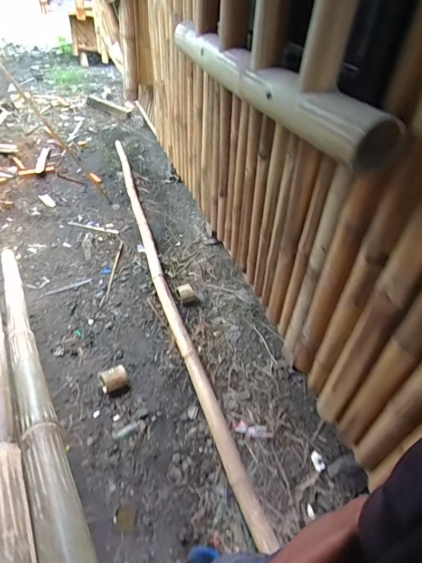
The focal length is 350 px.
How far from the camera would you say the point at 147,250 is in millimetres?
2260

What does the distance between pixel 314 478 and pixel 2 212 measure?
257.2 centimetres

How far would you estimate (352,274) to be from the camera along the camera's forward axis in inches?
23.10

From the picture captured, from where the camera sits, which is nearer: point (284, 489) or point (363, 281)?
point (363, 281)

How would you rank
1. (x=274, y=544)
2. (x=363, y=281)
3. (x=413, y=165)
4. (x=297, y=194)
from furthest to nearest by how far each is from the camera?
(x=274, y=544) > (x=297, y=194) > (x=363, y=281) > (x=413, y=165)

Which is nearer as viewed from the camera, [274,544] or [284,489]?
[274,544]

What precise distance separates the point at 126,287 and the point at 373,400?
160.9 cm

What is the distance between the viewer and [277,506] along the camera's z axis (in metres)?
1.265

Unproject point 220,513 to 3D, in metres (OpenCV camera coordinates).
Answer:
(0.033, 0.817, 1.227)

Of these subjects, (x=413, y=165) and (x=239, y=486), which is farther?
(x=239, y=486)

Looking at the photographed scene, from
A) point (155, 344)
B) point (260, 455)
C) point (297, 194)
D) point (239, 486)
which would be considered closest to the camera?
point (297, 194)

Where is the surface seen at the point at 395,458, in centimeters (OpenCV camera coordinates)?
(30.5, 29.1, 57.4)

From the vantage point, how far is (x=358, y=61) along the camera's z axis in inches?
18.50

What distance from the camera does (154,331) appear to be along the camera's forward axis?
1.767 meters

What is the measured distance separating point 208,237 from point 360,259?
2.088 m

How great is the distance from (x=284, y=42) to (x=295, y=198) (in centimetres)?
27.0

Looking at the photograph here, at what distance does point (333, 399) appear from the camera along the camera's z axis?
0.689 metres

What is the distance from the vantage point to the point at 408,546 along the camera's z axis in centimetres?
21.6

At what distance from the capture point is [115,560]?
44.12 inches

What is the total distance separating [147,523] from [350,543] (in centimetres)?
110.5

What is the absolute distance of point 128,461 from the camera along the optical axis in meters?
1.334

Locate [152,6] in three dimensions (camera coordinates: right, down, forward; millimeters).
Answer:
(-243, -1143, 1445)

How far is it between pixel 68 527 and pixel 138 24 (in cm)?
279.7
